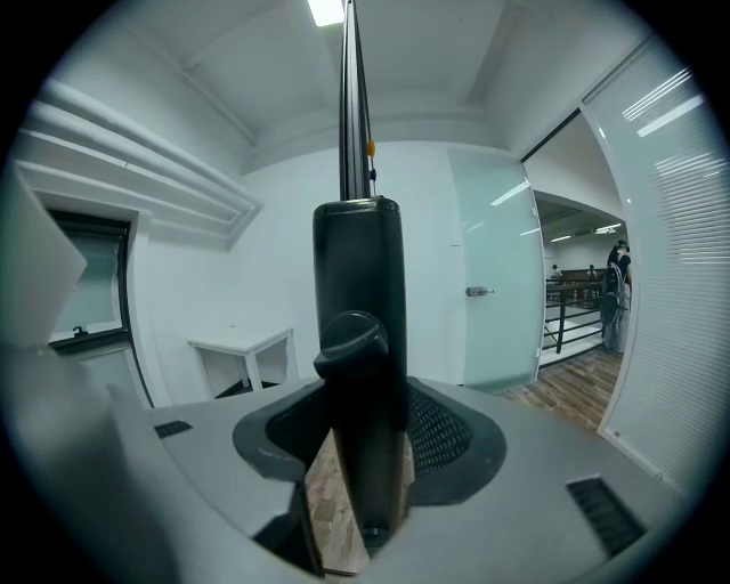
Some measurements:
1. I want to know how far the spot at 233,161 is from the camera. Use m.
approximately 1.44 metres
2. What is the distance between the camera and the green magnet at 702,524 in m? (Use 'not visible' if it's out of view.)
not visible
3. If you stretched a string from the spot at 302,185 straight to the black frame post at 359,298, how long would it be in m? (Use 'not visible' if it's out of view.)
approximately 1.90 metres
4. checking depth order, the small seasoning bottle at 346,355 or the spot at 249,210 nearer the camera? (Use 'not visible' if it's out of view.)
not visible
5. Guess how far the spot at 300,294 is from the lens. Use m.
approximately 1.56 metres
